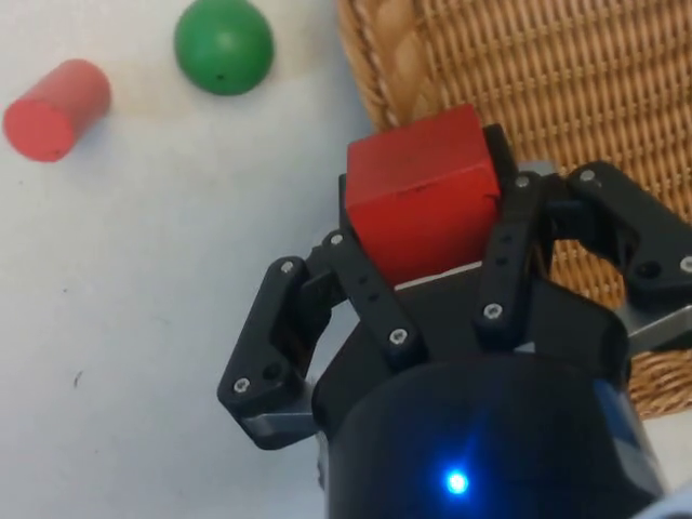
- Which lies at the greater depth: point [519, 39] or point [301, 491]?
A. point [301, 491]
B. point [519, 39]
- A
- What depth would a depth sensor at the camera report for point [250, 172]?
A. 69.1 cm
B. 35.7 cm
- B
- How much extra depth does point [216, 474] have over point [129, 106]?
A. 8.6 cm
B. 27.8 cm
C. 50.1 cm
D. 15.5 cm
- D
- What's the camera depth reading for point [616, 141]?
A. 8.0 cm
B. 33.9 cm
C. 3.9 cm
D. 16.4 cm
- B
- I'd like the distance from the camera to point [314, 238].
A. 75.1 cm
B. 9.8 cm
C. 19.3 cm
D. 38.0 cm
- D
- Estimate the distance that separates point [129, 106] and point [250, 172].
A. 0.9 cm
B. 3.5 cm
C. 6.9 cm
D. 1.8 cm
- C
